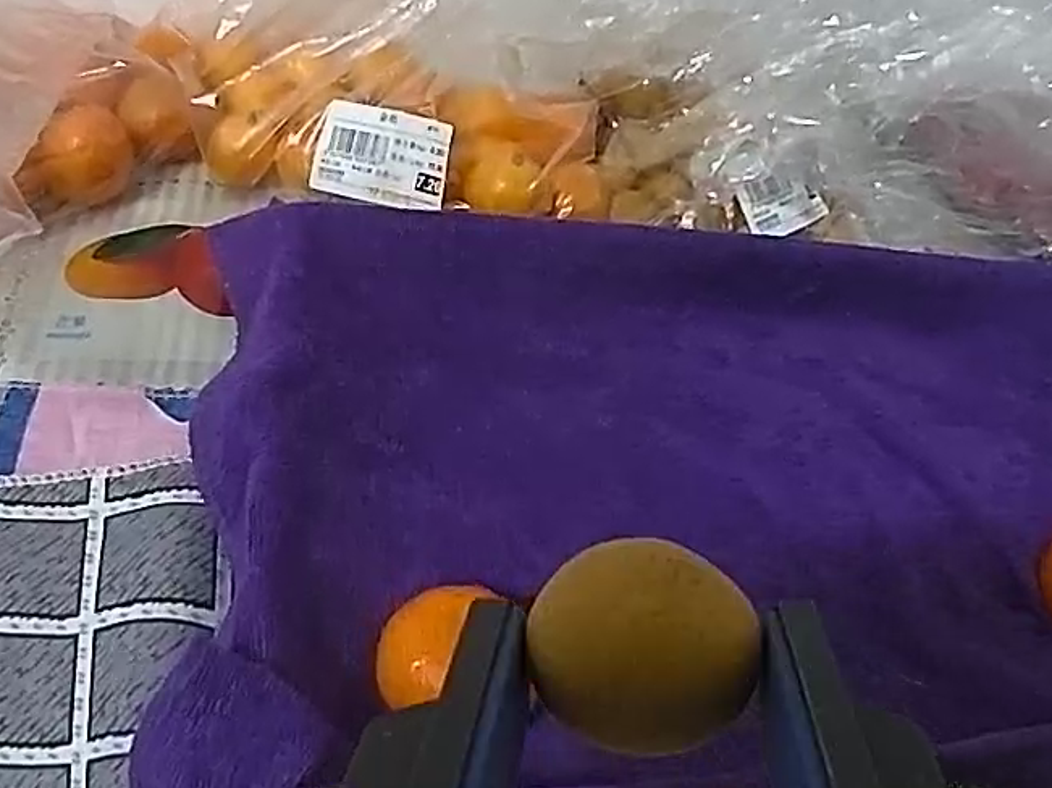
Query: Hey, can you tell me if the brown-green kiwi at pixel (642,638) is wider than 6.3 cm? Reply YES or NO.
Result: NO
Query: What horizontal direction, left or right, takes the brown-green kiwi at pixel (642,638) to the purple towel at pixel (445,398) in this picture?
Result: left
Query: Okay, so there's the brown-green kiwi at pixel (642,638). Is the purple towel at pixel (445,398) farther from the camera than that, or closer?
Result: farther
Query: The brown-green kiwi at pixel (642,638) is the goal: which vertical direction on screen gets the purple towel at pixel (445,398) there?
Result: down
